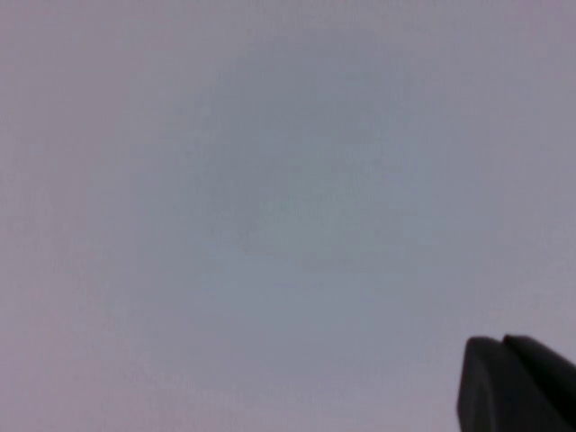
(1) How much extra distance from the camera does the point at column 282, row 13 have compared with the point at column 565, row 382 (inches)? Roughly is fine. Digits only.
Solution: 9
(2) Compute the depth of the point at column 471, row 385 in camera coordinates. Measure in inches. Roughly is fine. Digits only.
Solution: 4
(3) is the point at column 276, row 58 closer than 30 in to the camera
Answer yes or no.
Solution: yes
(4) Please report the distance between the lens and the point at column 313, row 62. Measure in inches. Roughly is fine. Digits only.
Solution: 13
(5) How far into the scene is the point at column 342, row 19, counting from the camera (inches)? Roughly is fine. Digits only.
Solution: 13
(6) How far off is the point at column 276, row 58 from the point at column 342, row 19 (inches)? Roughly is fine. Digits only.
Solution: 2
